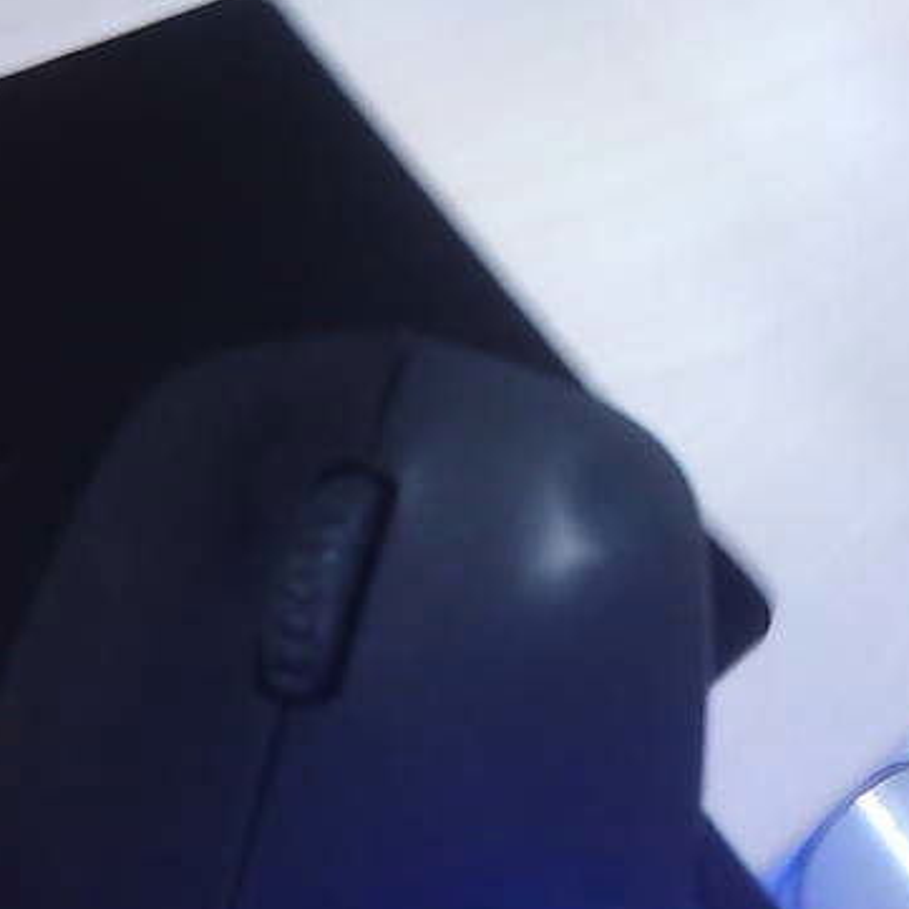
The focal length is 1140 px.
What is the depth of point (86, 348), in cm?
26.1
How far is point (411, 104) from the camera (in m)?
0.322
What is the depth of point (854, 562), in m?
0.286
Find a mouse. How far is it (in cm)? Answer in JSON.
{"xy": [363, 663], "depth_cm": 8.4}
